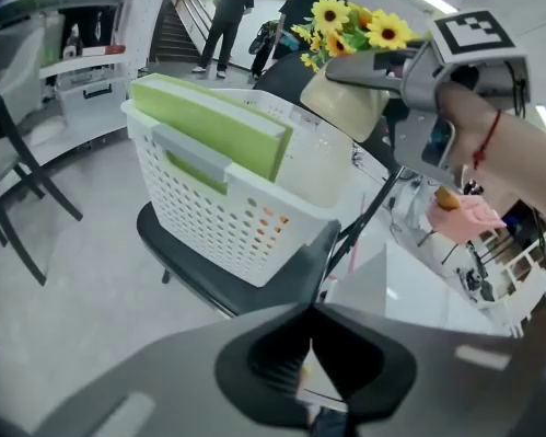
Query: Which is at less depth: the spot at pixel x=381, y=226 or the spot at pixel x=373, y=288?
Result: spot at pixel x=373, y=288
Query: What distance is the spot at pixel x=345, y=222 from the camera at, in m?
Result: 1.160
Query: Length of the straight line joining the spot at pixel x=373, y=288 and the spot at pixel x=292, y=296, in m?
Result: 0.303
